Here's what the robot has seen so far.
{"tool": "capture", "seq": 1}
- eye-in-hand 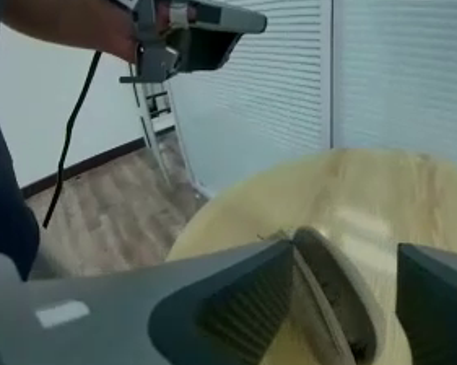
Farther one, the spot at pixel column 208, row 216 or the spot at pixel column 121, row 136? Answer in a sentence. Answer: Of the spot at pixel column 208, row 216 and the spot at pixel column 121, row 136, the one sitting further away is the spot at pixel column 121, row 136.
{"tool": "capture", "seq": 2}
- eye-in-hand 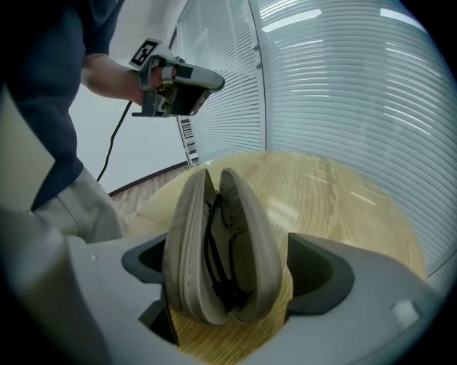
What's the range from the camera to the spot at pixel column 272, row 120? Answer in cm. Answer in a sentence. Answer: The distance between the camera and the spot at pixel column 272, row 120 comes out to 46.1 cm.
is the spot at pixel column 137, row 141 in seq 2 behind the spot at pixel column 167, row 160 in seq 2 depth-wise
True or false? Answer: False
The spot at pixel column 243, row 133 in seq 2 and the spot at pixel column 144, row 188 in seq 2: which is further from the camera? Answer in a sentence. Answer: Ranking the spot at pixel column 243, row 133 in seq 2 and the spot at pixel column 144, row 188 in seq 2 by depth, the farther comes out as the spot at pixel column 144, row 188 in seq 2.
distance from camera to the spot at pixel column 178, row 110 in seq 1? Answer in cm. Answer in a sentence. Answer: The image puts the spot at pixel column 178, row 110 in seq 1 at a depth of 157.2 cm.
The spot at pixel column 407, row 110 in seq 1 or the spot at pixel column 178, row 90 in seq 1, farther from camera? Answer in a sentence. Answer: For the spot at pixel column 407, row 110 in seq 1 versus the spot at pixel column 178, row 90 in seq 1, the deeper object is the spot at pixel column 178, row 90 in seq 1.
